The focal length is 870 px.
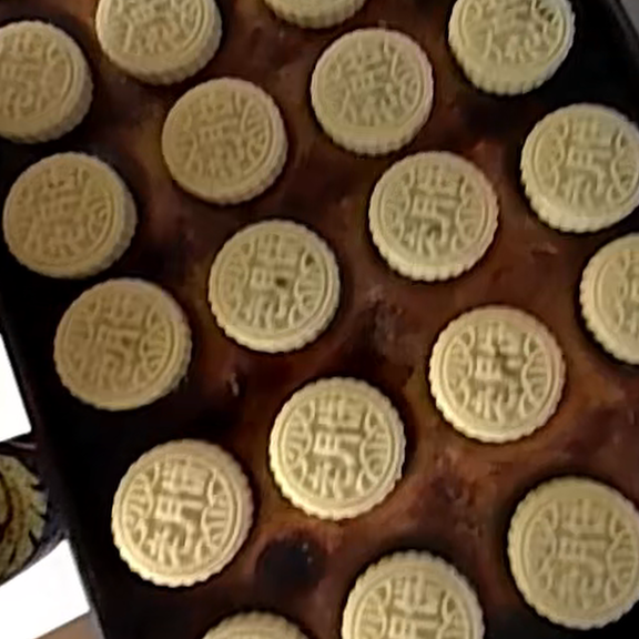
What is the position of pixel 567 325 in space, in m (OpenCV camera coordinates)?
(0.142, 0.003, 0.492)

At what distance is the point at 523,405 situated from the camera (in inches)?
18.51

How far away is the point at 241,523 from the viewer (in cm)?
48.6

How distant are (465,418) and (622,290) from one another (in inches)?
4.42

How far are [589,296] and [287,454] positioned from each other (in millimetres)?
187

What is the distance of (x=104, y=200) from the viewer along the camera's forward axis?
50.4cm

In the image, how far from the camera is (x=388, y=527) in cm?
49.5

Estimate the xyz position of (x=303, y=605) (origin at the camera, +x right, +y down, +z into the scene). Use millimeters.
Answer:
(-7, 154, 498)

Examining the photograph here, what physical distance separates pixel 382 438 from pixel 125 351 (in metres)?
0.149

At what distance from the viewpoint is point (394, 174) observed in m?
0.492

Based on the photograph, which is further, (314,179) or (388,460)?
(314,179)

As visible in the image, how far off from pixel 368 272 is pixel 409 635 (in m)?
0.194

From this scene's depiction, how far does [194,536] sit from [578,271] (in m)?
0.258

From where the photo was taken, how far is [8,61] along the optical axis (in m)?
0.516

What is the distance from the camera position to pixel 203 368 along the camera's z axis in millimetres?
520

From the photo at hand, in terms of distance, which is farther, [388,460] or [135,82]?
[135,82]

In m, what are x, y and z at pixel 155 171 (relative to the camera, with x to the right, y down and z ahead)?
(-0.098, -0.090, 0.525)

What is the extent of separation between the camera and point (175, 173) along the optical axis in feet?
1.661

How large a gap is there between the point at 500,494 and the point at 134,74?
32.7 cm

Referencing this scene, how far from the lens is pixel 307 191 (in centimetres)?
53.1
